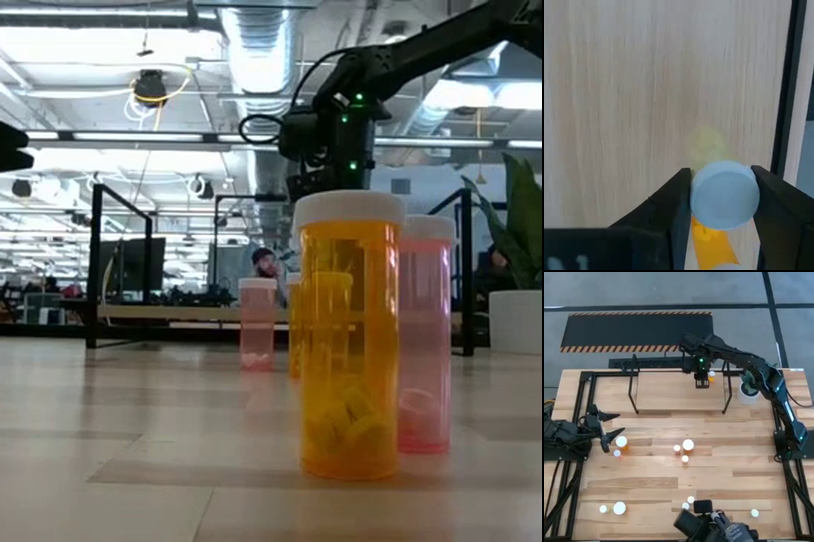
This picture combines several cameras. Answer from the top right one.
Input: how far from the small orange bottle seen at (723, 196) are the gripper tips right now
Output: 25 millimetres
